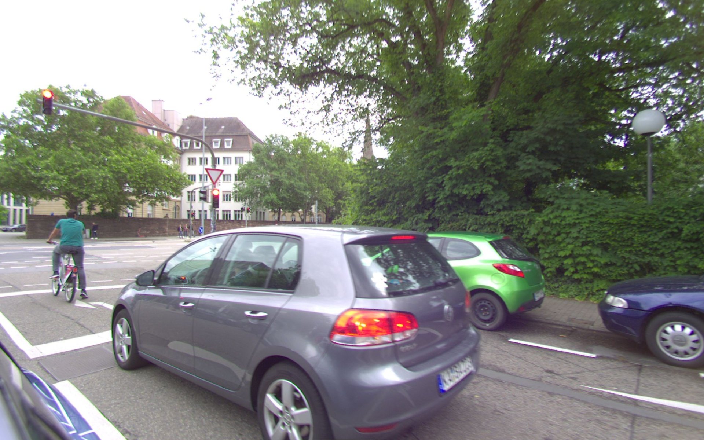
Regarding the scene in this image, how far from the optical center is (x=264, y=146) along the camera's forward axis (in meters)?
62.8

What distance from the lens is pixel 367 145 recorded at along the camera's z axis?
47.8 ft

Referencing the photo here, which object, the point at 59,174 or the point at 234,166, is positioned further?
the point at 234,166

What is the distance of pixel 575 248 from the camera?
300 inches

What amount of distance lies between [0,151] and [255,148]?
33.3 meters

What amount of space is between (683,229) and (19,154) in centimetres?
4808

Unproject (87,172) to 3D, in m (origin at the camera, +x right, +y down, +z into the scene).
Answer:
(-24.93, -4.35, 35.15)

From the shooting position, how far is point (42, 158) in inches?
1368

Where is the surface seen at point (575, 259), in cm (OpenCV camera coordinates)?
(482, 83, 769)

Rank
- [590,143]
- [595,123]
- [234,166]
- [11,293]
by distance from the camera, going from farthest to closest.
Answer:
[234,166], [595,123], [590,143], [11,293]

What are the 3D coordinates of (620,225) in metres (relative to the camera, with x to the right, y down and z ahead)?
(5.44, 0.13, 7.28)

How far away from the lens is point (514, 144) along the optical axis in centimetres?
979

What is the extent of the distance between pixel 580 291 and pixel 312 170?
68.7m

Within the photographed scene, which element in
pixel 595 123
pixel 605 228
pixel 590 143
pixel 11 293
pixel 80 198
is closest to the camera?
pixel 605 228

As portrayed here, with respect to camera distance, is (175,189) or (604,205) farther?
(175,189)

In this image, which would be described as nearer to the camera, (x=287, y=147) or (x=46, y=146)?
(x=46, y=146)

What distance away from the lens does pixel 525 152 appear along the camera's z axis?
915 cm

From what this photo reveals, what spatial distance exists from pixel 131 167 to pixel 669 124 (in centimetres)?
4421

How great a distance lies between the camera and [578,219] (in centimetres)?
764

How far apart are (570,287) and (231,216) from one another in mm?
65091

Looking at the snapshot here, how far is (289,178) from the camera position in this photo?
204 ft

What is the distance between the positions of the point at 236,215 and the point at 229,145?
44.1 feet

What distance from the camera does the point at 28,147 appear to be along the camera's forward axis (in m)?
36.3
